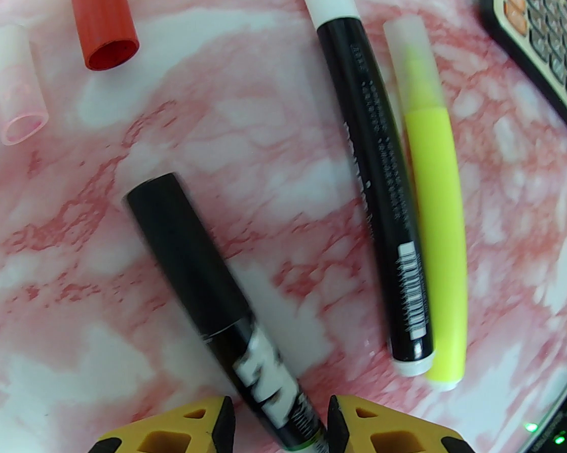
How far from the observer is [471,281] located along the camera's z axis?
11.9 cm

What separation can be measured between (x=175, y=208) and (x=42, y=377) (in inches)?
2.62

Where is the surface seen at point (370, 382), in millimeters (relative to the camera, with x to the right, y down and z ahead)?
(30, 53, 105)

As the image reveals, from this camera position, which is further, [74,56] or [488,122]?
[488,122]

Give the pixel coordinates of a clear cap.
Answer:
(409, 54)

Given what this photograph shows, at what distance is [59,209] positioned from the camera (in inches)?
2.98

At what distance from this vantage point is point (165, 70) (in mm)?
84

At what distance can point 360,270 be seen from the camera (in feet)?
0.34

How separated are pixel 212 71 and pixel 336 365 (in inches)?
3.77

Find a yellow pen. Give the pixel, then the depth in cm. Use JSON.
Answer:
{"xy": [435, 233], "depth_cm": 10.1}

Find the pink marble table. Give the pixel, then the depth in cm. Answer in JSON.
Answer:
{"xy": [247, 131], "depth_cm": 9.1}

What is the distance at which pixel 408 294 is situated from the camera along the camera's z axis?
0.09 m

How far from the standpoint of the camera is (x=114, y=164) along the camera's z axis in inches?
3.17

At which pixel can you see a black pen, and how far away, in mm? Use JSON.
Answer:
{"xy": [374, 181], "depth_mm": 91}

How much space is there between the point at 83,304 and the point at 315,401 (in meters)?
0.08

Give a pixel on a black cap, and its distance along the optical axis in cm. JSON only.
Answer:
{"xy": [186, 252], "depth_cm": 7.5}

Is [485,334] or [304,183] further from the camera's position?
[485,334]

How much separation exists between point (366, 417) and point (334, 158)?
0.240ft

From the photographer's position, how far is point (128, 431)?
0.06 m

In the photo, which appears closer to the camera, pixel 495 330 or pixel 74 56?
pixel 74 56

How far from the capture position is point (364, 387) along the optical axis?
0.10m

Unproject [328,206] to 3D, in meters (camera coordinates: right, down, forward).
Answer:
(0.013, -0.006, 0.099)
